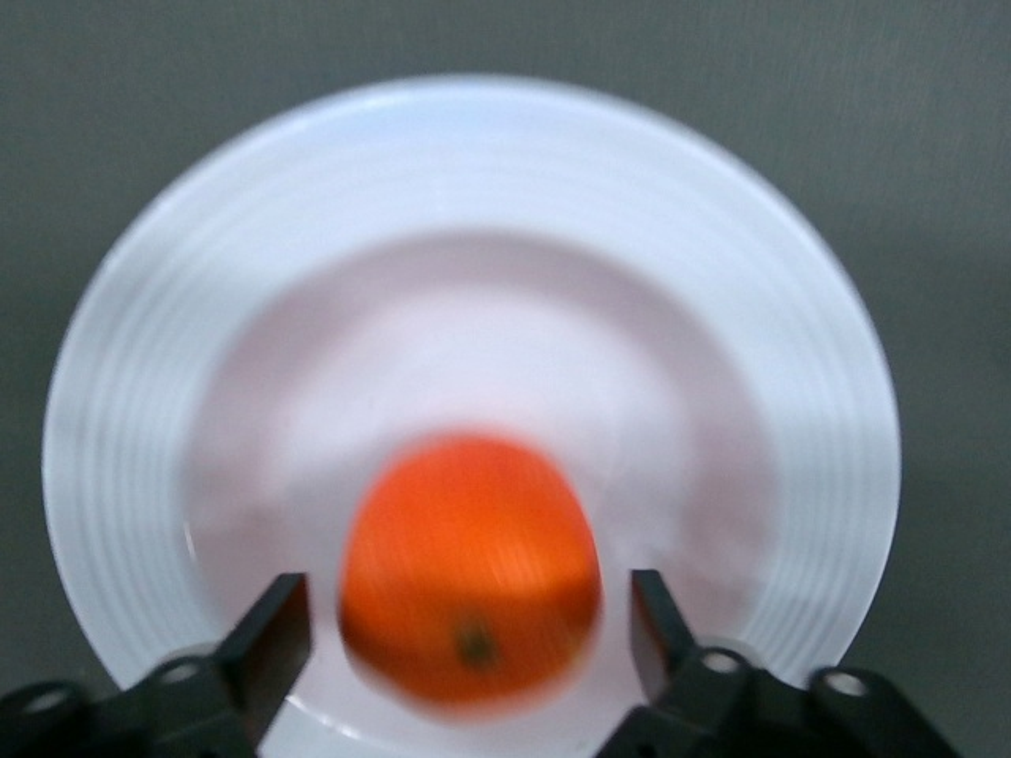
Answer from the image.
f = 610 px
<question>In the real world, how wide is the orange near <469, 570>? No need to be exact. Reply in plain English.</question>
<answer>Width-wise, the orange near <469, 570> comes in at 61 mm.</answer>
<question>Tell me how far into the scene the orange near <469, 570> sits, measured from the camera. No need to be exact. Reply in plain English.</question>
<answer>The z-distance from the camera to the orange near <469, 570> is 136 mm.</answer>
